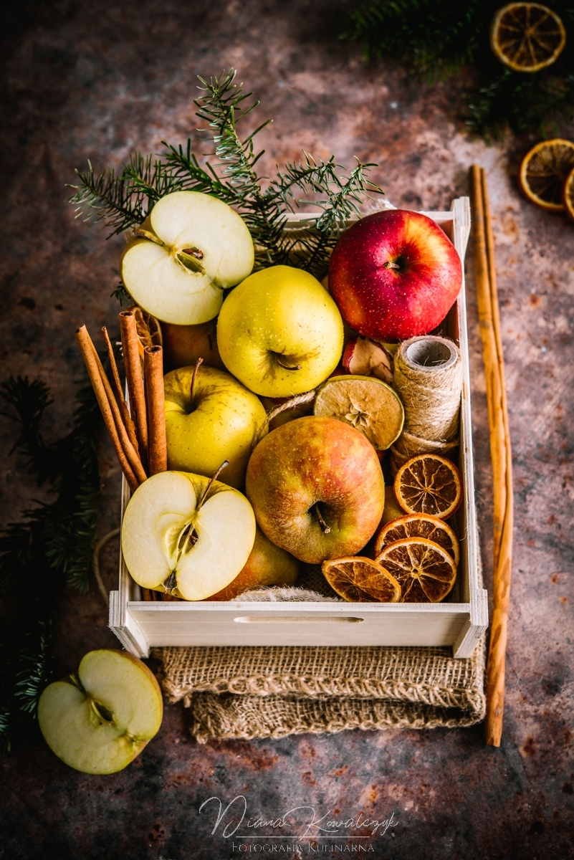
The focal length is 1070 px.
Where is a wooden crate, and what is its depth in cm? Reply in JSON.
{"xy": [329, 616], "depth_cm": 56.5}
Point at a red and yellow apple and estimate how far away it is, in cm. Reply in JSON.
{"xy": [316, 487], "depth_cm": 54.4}
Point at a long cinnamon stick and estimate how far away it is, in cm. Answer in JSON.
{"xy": [496, 452], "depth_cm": 65.9}
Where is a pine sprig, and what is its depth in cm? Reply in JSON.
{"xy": [233, 185], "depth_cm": 64.5}
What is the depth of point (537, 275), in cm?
73.1
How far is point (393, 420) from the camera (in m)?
0.581
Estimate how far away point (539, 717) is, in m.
0.626
